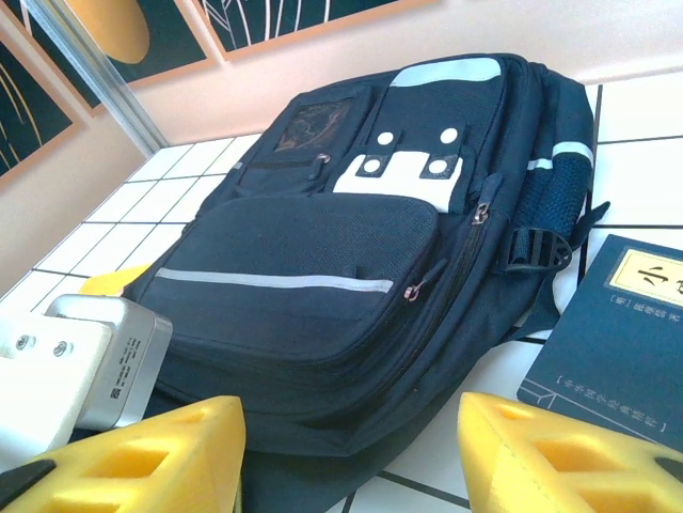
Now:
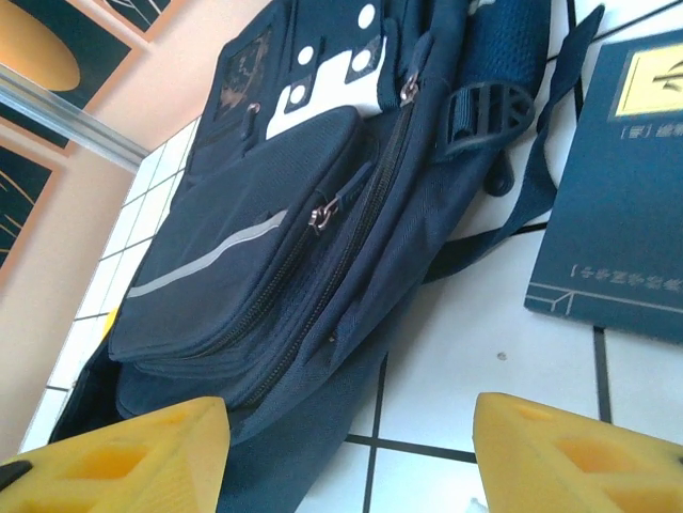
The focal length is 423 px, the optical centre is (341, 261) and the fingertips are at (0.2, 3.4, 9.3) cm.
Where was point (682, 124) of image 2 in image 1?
[650, 307]
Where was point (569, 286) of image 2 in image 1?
[553, 389]
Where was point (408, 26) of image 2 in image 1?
[482, 159]
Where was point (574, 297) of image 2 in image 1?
[556, 398]
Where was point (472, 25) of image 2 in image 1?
[529, 178]
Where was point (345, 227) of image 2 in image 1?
[427, 304]
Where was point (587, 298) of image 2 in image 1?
[565, 401]
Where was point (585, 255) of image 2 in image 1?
[569, 371]
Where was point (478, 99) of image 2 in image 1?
[533, 238]
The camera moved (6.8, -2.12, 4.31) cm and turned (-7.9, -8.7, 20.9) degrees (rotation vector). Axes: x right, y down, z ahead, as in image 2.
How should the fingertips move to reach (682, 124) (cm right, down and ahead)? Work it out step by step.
Same point in image 1: (650, 307)
Lens distortion: small
Without the rotation = (650, 307) rotated by (7.9, 8.7, -20.9) degrees = (750, 109)
Parallax in x = 750 - 682 = 68 px
Pixels from centre = 750 - 341 = 409 px
Depth = (focal length · move right - pixels from centre · move ahead) / parallax = (423 · 6.8 - 409 · 4.31) / 68 = (2876.4 - 1762.79) / 68 = 1113.61 / 68 = 16.4 cm
Right of the camera ≈ 13.4 cm
Down from the camera ≈ -5.4 cm
Offset = (right, down, depth) - fingertips = (13.4, -5.4, 16.4) - (0.2, 3.4, 9.3) = (13.2, -8.8, 7.1) cm
Is that point where the fingertips would close? no
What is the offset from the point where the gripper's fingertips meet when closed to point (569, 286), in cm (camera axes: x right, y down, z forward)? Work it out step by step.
Same point in image 1: (553, 389)
Lens distortion: small
Without the rotation = (553, 389) rotated by (7.9, 8.7, -20.9) degrees = (659, 236)
Parallax in x = 659 - 569 = 90 px
Pixels from centre = 659 - 341 = 318 px
Depth = (focal length · move right - pixels from centre · move ahead) / parallax = (423 · 6.8 - 318 · 4.31) / 90 = (2876.4 - 1370.58) / 90 = 1505.82 / 90 = 16.7 cm
Right of the camera = (x - centre x) · depth / focal length = (569 - 341) · 16.7 / 423 = 9.0 cm
Down from the camera = (y - centre y) · depth / focal length = (286 - 261) · 16.7 / 423 = 1.0 cm
Offset = (right, down, depth) - fingertips = (9.0, 1.0, 16.7) - (0.2, 3.4, 9.3) = (8.8, -2.4, 7.4) cm
Is that point where the fingertips would close? no
